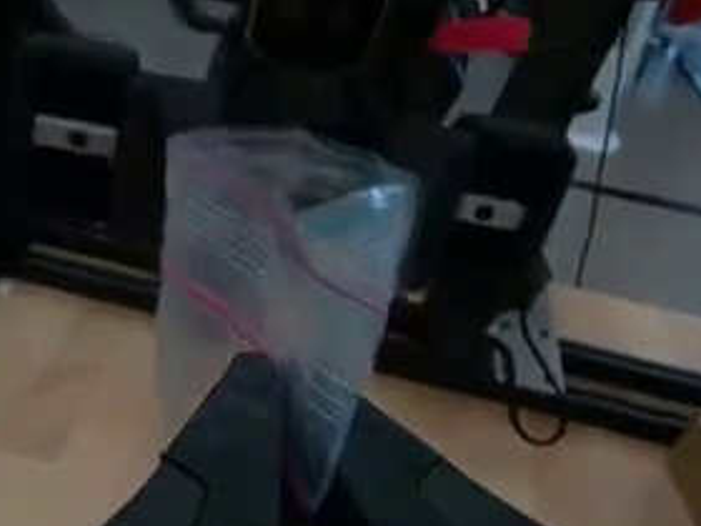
[request] Do you think the spot at pixel (371, 477) or the spot at pixel (163, 131) is closer to the camera?
[reply] The spot at pixel (371, 477)
[request] how far is the spot at pixel (371, 477) from the spot at pixel (163, 131) in real life
[reply] Roughly 7.6 inches
[request] Which one is closer to the lens, the spot at pixel (33, 369) or the spot at pixel (444, 134), in this image?
[reply] The spot at pixel (444, 134)
